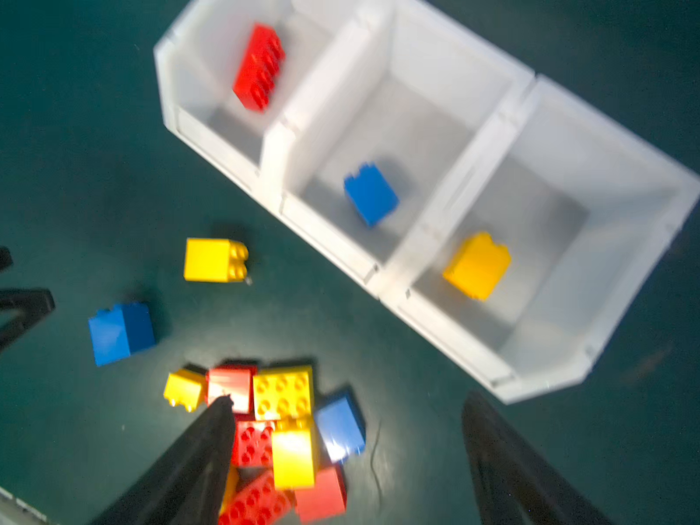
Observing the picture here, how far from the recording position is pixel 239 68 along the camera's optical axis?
0.281 meters

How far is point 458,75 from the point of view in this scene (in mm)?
241

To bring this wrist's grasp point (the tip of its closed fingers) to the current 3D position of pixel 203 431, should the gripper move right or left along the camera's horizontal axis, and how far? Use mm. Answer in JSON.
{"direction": "left", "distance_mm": 36}

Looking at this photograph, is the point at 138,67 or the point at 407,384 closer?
the point at 407,384

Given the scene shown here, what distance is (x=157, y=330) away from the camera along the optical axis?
0.922 ft

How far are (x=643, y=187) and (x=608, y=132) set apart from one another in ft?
0.155

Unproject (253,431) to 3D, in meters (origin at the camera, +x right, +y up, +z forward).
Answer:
(-0.085, -0.137, 0.257)

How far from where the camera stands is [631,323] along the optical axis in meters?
0.269

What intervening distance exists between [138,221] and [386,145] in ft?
0.858

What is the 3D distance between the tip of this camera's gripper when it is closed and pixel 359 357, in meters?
0.181

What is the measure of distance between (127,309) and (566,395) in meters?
0.395

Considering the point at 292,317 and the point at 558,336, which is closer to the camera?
the point at 558,336

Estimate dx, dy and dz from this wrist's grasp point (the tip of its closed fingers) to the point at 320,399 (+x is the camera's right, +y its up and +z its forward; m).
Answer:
(-0.024, -0.069, 0.176)

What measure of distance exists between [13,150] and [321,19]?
361mm

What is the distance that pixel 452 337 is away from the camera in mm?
232

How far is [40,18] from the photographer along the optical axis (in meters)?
0.319

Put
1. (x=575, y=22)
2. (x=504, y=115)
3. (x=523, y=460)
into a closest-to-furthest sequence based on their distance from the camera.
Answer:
1. (x=523, y=460)
2. (x=504, y=115)
3. (x=575, y=22)

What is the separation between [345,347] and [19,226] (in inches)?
14.27

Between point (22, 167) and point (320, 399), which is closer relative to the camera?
point (320, 399)

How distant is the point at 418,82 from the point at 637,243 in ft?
0.679

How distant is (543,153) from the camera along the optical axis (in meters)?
0.252

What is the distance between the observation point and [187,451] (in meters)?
0.071

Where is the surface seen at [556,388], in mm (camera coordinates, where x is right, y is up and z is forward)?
(178, -102, 266)

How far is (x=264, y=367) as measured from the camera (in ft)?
0.905

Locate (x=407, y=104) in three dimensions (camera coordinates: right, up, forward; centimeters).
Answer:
(5.6, 14.4, 28.7)

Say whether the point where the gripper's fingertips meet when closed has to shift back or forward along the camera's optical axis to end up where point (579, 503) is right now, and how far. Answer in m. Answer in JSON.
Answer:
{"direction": "back", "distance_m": 0.036}

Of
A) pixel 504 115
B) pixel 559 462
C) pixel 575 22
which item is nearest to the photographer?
pixel 504 115
